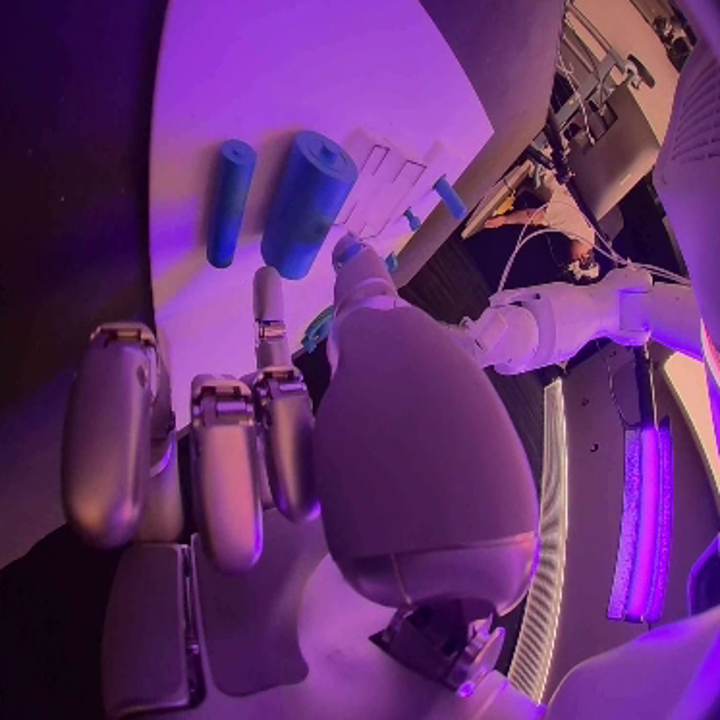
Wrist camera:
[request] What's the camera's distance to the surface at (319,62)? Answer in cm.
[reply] Around 7.8 centimeters.
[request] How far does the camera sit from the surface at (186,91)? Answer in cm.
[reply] The depth is 5.2 centimeters.
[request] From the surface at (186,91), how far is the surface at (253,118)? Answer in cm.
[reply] 3.1 centimeters or so.
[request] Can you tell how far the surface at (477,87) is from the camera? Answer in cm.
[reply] The camera is 17.2 centimeters from the surface at (477,87).
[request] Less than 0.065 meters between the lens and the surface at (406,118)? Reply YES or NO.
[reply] NO
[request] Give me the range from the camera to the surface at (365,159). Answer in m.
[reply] 0.133 meters or so.
